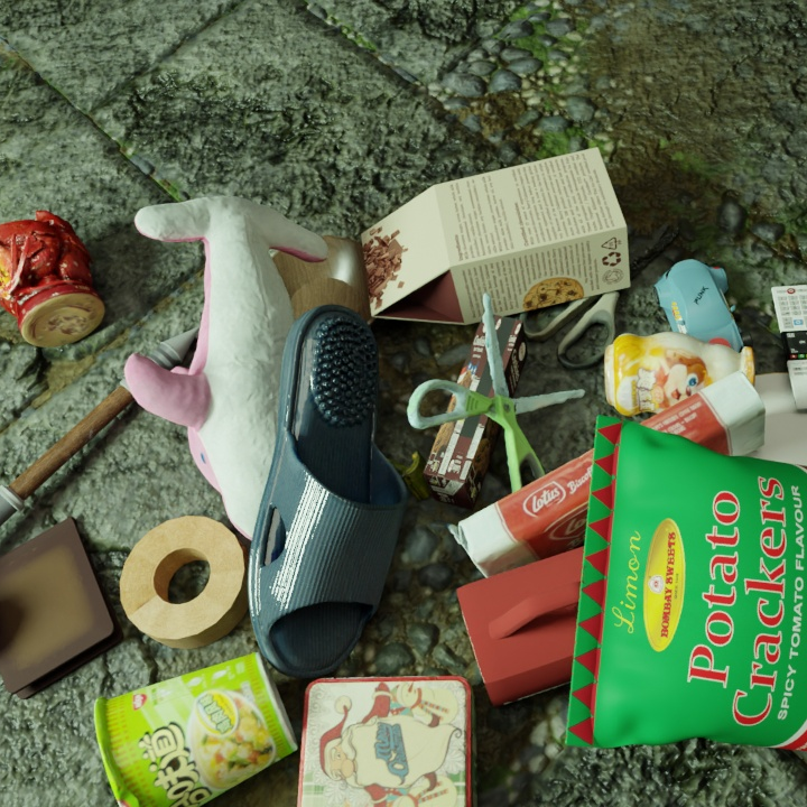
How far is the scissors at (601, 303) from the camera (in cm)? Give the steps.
Opposite edges: (525, 333), (679, 234)
Real span across the line of sight ≈ 15.0 cm
Span in the image = √((679 − 525)² + (333 − 234)²) = 183 px
Focal length ≈ 1030 px
Distance = focal length × real span ÷ span in the image = 1030 × 15.0 ÷ 183 = 84.4 cm
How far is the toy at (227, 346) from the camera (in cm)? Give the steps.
Opposite edges: (309, 231), (231, 523)
Real span across the line of sight ≈ 23.0 cm
Span in the image = √((309 − 231)² + (523 − 231)²) = 302 px
Distance = focal length × real span ÷ span in the image = 1030 × 23.0 ÷ 302 = 78.4 cm
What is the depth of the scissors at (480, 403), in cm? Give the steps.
Opposite edges: (419, 384), (542, 476)
Real span across the line of sight ≈ 11.2 cm
Span in the image = √((542 − 419)² + (476 − 384)²) = 154 px
Distance = focal length × real span ÷ span in the image = 1030 × 11.2 ÷ 154 = 74.9 cm
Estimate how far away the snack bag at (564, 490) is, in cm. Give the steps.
Opposite edges: (471, 558), (763, 401)
Real span across the line of sight ≈ 23.0 cm
Span in the image = √((763 − 471)² + (558 − 401)²) = 332 px
Distance = focal length × real span ÷ span in the image = 1030 × 23.0 ÷ 332 = 71.4 cm
